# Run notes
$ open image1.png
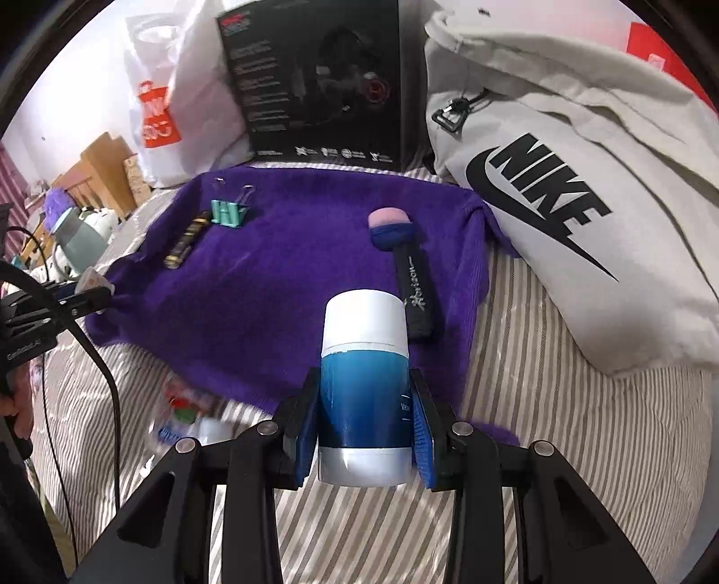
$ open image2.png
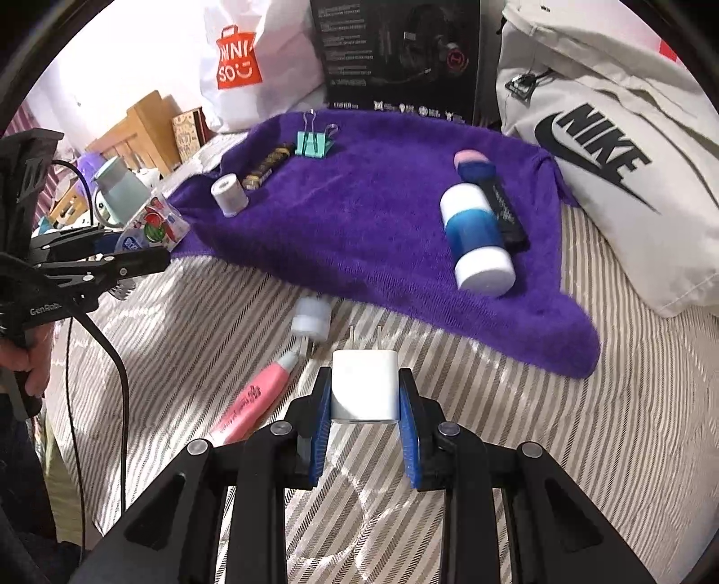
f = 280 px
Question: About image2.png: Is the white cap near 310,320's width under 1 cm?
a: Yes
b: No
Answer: b: No

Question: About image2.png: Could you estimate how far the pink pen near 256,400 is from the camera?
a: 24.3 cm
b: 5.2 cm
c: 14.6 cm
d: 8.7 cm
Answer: c: 14.6 cm

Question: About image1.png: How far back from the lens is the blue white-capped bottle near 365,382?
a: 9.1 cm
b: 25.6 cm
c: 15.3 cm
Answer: a: 9.1 cm

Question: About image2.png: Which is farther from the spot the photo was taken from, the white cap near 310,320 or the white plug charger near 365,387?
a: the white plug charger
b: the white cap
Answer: b: the white cap

